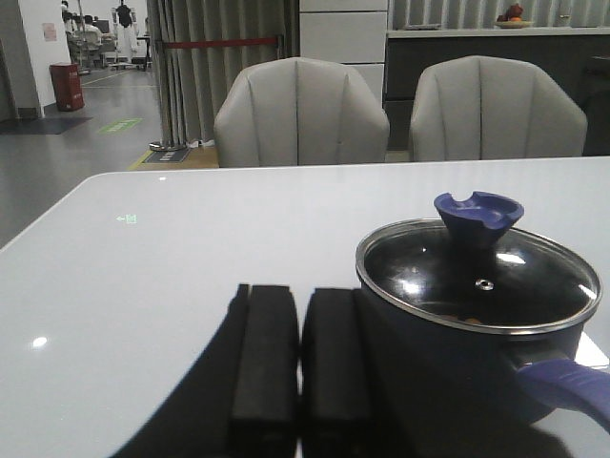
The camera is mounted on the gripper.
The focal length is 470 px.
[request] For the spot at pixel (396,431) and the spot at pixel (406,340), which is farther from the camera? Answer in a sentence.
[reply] Of the spot at pixel (396,431) and the spot at pixel (406,340), the one sitting further away is the spot at pixel (406,340).
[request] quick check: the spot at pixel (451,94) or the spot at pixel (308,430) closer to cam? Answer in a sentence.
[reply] In this photo, of the spot at pixel (451,94) and the spot at pixel (308,430), the one closer to the camera is the spot at pixel (308,430).
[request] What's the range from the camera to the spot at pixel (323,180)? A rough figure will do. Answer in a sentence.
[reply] The scene depth at the spot at pixel (323,180) is 82 cm.
